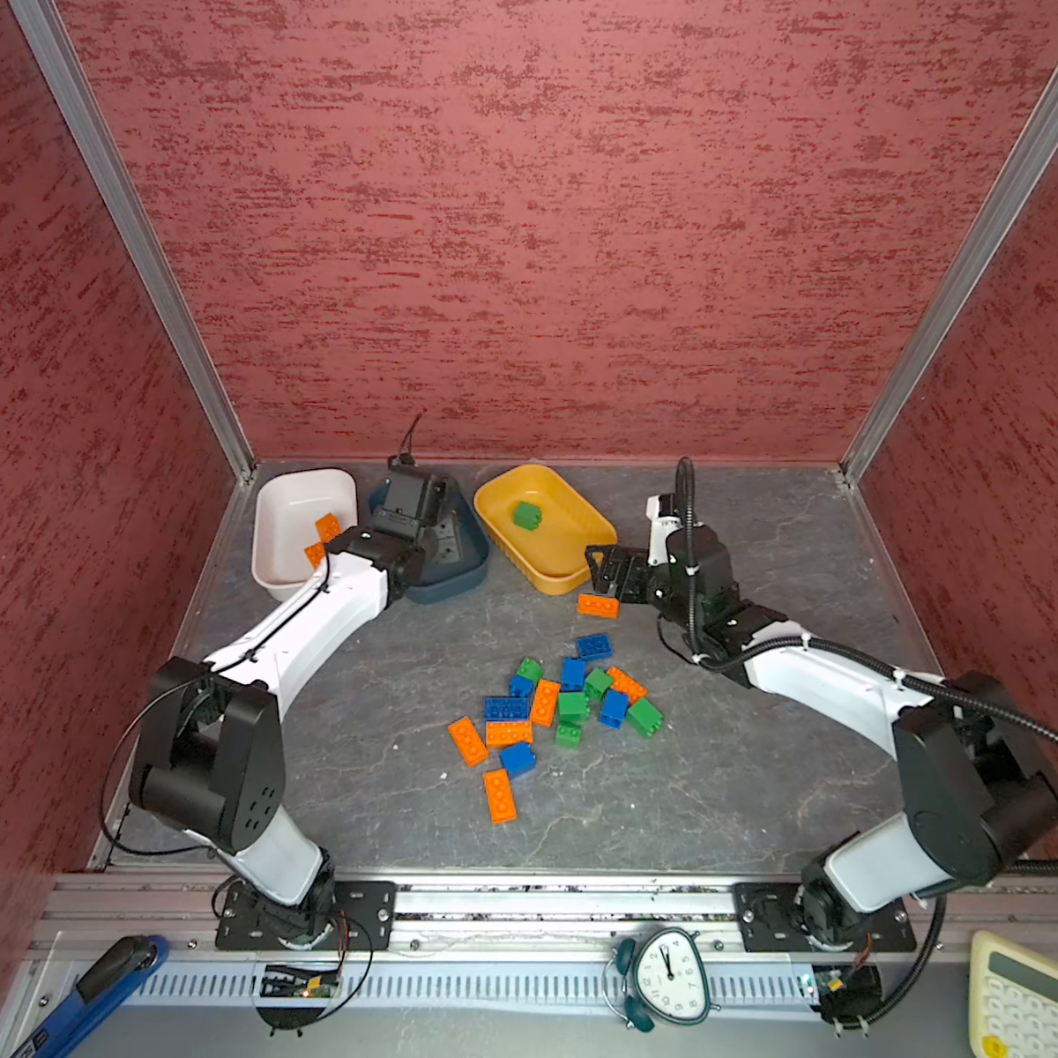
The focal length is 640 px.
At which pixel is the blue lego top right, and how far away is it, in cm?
(590, 647), 97.5 cm
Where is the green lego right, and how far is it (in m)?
(644, 714), 0.899 m
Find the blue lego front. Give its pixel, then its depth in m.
(520, 759), 0.878 m
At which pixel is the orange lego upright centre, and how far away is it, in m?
(547, 690), 0.942 m
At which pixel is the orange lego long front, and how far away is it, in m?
(498, 793), 0.845 m
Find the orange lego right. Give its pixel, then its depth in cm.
(636, 692), 93.4 cm
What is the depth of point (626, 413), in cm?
117.3
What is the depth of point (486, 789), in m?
0.848
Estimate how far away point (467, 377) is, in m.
1.117
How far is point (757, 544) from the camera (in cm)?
111.6
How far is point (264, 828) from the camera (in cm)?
49.5
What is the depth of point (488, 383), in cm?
112.1
